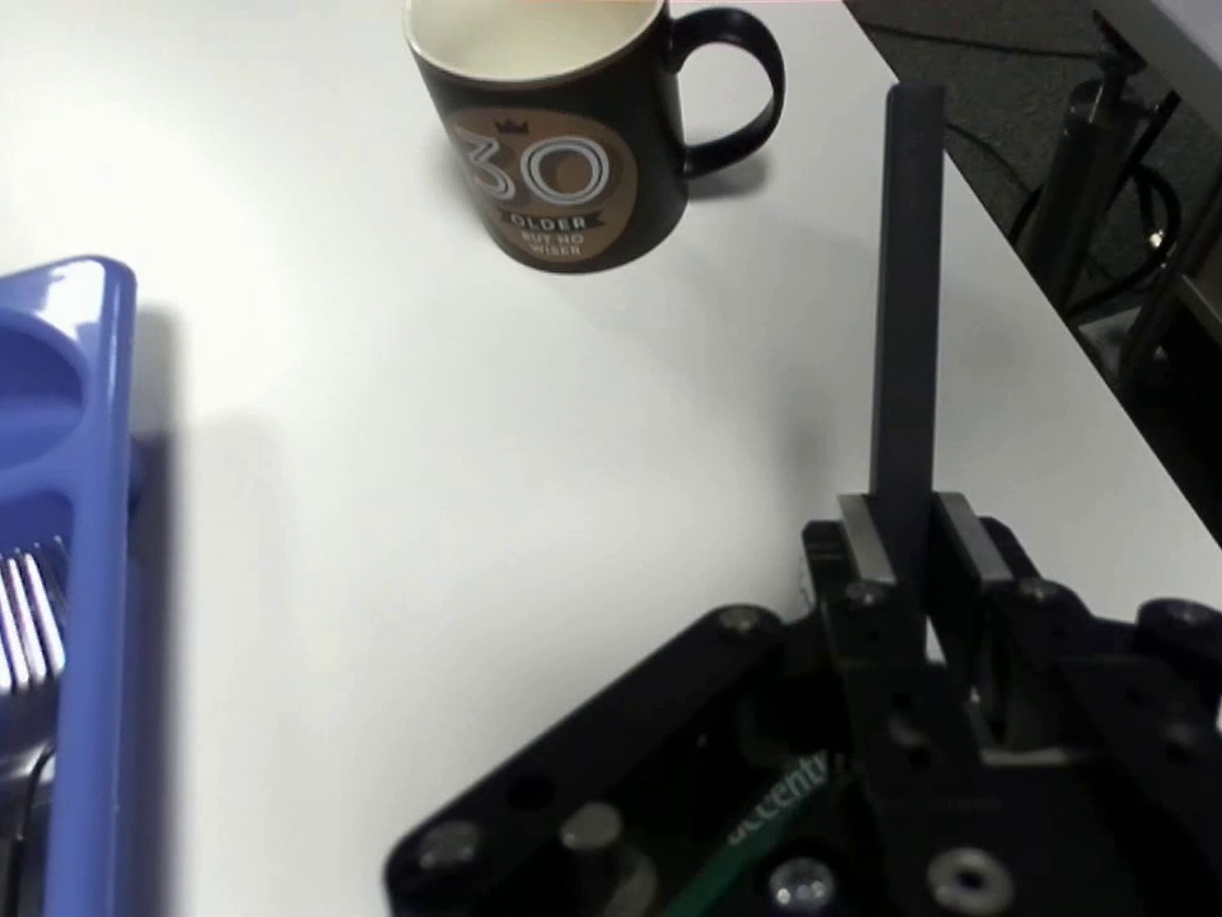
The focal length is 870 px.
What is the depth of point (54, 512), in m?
0.26
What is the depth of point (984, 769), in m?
0.08
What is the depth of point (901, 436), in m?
0.17
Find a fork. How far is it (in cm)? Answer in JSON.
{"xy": [23, 636], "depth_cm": 26.5}
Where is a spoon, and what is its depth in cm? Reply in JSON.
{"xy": [912, 292], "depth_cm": 16.5}
